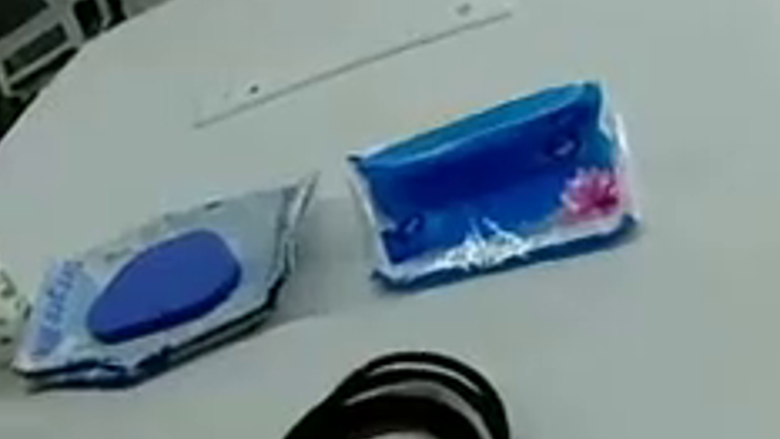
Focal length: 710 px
**Question:** If objects in the photo were listed from top to bottom, which of the blue pack @ column 497, row 179 or the wet wipes pack @ column 155, row 289 would come later?
**Answer:** the wet wipes pack

**Question:** If you pan a magnifier downward starting at the photo's top edge, which of the wet wipes pack @ column 155, row 289 or the blue pack @ column 497, row 179 does it pass over first?
**Answer:** the blue pack

**Question:** If x increases rightward in the image, is the image x of the blue pack @ column 497, row 179 minus the image x of the wet wipes pack @ column 155, row 289 negative or positive?
**Answer:** positive

**Question:** If this photo were flipped top-to-bottom, which side of the blue pack @ column 497, row 179 would the wet wipes pack @ column 155, row 289 be on: left or right?
**Answer:** left

